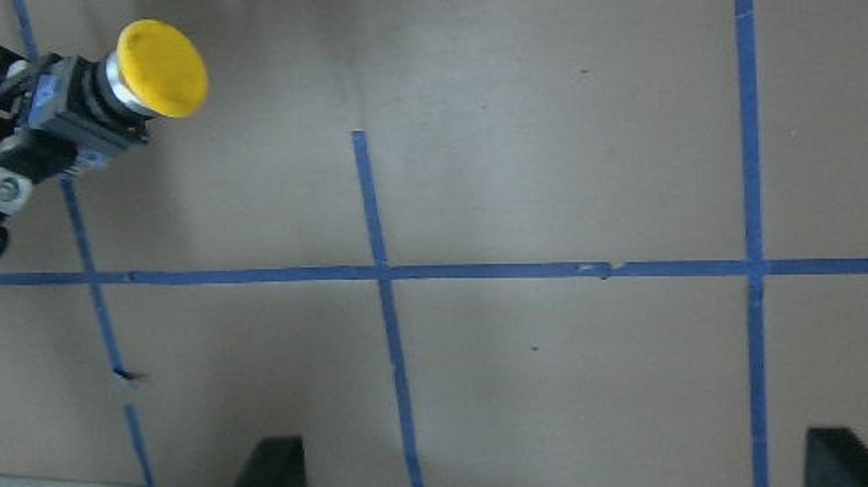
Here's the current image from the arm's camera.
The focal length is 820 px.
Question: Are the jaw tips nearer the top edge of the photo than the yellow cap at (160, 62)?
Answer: no

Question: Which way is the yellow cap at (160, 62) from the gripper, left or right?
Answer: left

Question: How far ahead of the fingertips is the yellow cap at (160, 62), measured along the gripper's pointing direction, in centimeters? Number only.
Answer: 20.7

